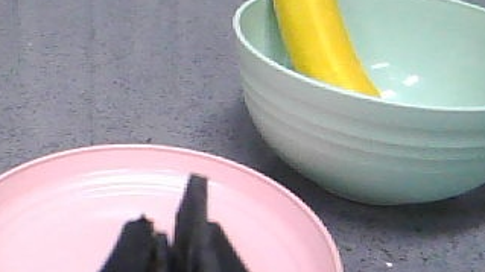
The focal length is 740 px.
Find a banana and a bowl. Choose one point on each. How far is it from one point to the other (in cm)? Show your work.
Banana: pixel (306, 8), depth ≈ 48.5 cm
Bowl: pixel (469, 78), depth ≈ 50.7 cm
Difference in the image plane ≈ 12.2 cm
Depth difference = 50.7 - 48.5 = 2.2 cm
Total distance = √(difference in the image plane² + depth difference²) = √(12.2² + 2.2²) = 12.4 cm
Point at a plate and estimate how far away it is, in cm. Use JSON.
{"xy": [22, 248], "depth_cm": 38.9}
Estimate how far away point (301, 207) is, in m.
0.40
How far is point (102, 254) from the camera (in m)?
0.39
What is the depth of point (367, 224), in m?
0.44
